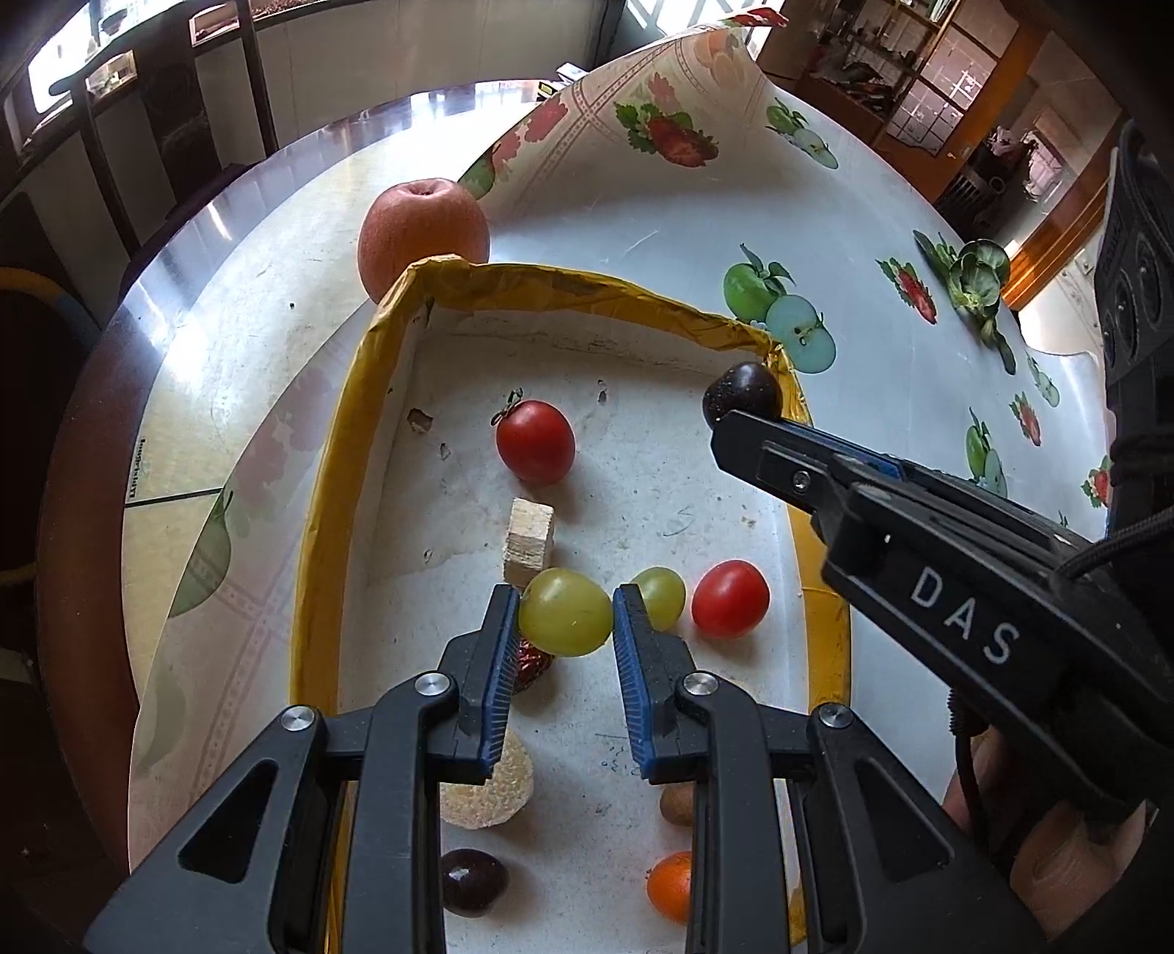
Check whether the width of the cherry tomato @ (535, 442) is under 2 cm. no
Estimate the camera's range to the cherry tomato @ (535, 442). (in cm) 17 cm
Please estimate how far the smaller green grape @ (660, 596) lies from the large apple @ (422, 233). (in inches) 7 in
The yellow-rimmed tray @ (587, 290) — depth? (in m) 0.19 m
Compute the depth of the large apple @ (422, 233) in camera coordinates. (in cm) 17 cm
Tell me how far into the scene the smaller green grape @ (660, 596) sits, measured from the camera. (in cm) 16 cm
